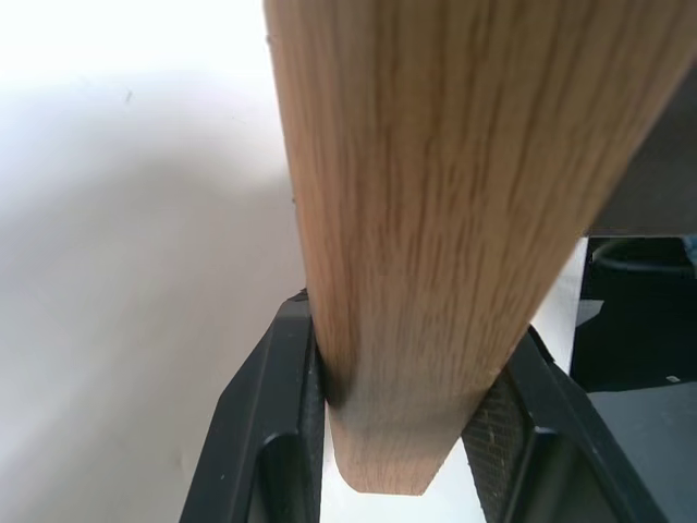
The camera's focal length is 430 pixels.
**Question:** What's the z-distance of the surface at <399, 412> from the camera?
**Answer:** 7.2cm

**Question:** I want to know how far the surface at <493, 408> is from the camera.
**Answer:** 6.6cm

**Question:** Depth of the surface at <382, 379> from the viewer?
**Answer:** 6.5cm

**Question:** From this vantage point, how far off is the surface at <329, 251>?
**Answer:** 5.3cm

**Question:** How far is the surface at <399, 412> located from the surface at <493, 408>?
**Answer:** 1.5cm

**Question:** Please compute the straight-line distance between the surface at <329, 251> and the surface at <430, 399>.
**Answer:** 3.2cm

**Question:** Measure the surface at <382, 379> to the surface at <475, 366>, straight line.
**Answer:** 1.4cm

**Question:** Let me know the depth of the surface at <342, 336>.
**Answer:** 6.0cm

